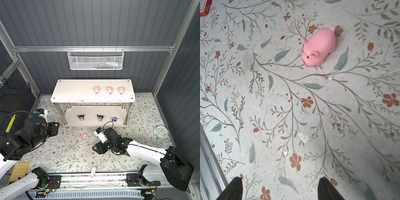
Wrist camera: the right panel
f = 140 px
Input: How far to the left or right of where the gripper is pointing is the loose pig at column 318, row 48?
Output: Probably 4.8 cm to the right.
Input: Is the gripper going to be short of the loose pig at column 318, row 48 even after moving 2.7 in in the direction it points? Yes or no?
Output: Yes
